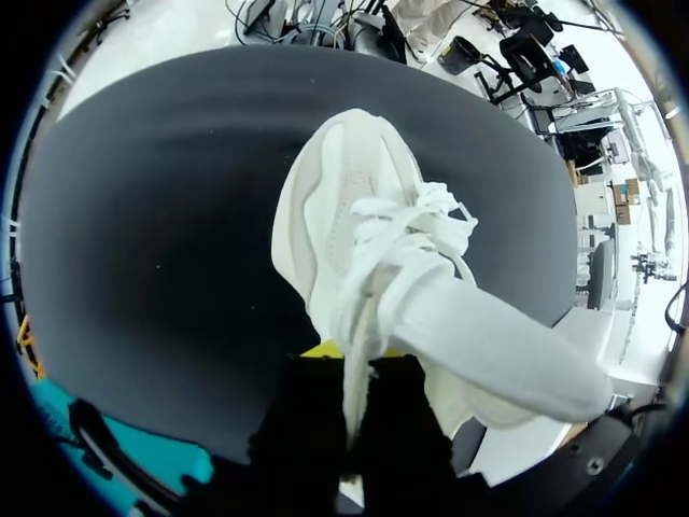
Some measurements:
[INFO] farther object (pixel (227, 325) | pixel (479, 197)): Pixel (479, 197)
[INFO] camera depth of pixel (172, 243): 13.4 cm
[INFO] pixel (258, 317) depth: 15.5 cm
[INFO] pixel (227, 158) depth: 14.6 cm
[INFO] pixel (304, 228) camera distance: 12.4 cm
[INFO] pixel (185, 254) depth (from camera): 13.8 cm
